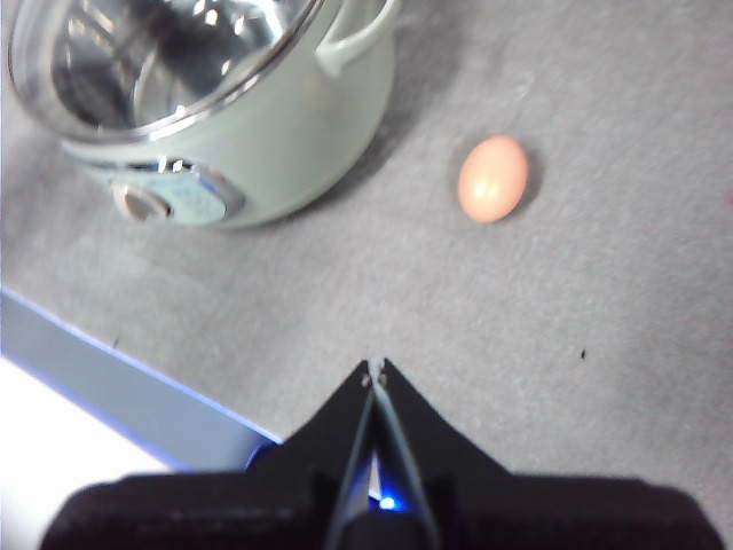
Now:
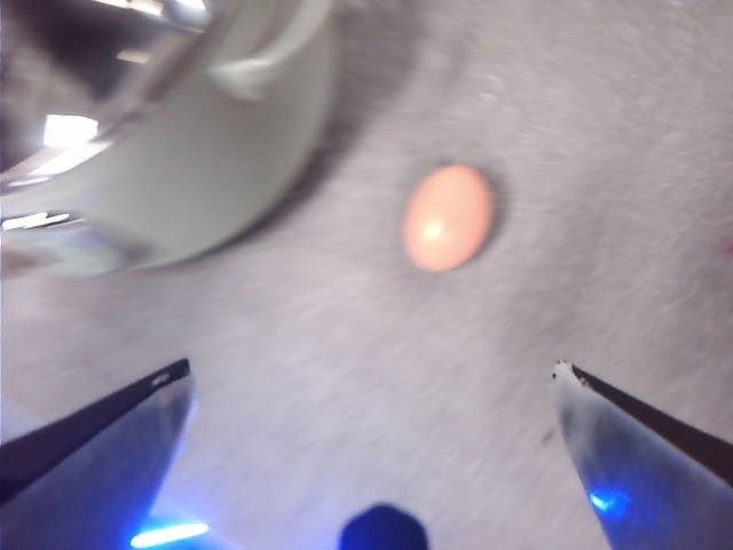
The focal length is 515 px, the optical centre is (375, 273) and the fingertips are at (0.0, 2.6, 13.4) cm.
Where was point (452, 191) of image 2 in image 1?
[497, 157]
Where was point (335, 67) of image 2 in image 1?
[394, 66]
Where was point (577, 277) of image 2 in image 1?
[605, 227]
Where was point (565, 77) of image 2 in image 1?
[586, 72]
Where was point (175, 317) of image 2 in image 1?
[261, 270]
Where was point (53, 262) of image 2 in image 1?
[159, 212]
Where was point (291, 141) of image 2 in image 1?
[361, 120]
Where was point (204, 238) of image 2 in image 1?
[288, 197]
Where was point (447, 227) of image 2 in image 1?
[493, 187]
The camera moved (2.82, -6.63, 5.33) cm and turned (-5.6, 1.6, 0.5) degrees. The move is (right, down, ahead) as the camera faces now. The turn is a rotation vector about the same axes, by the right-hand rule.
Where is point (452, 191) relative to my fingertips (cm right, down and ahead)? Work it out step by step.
Same point in image 1: (497, 157)
Lens distortion: small
With the camera's turn undone = (497, 157) rotated by (5.6, -1.6, -0.5) degrees = (484, 103)
Disparity in y = 103 - 191 = -88 px
Pixels from centre = 103 - 273 = -170 px
Depth = (focal length · move down - pixels from centre · move ahead) / disparity = (515 · (-6.63) - (-170) · 5.33) / (-88) = (-3414.45 - (-906.1)) / (-88) = -2508.35 / (-88) = 28.5 cm
Right of the camera = (x - centre x) · depth / focal length = (452 - 375) · 28.5 / 515 = 4.3 cm
Down from the camera = (y - centre y) · depth / focal length = (191 - 273) · 28.5 / 515 = -4.5 cm
From the fingertips = (right, down, depth) - fingertips = (4.3, -4.5, 28.5) - (0.0, 2.6, 13.4) = (4.3, -7.1, 15.1) cm
Between the fingers? no
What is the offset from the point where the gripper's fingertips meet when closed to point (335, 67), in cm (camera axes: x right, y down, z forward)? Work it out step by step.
Same point in image 1: (394, 66)
Lens distortion: small
With the camera's turn undone = (394, 66) rotated by (5.6, -1.6, -0.5) degrees = (378, 5)
Disparity in y = 5 - 67 = -62 px
Pixels from centre = 5 - 273 = -268 px
Depth = (focal length · move down - pixels from centre · move ahead) / disparity = (515 · (-6.63) - (-268) · 5.33) / (-62) = (-3414.45 - (-1428.44)) / (-62) = -1986.01 / (-62) = 32.0 cm
Right of the camera = (x - centre x) · depth / focal length = (335 - 375) · 32.0 / 515 = -2.5 cm
Down from the camera = (y - centre y) · depth / focal length = (67 - 273) · 32.0 / 515 = -12.8 cm
From the fingertips = (right, down, depth) - fingertips = (-2.5, -12.8, 32.0) - (0.0, 2.6, 13.4) = (-2.5, -15.4, 18.6) cm
Between the fingers? no
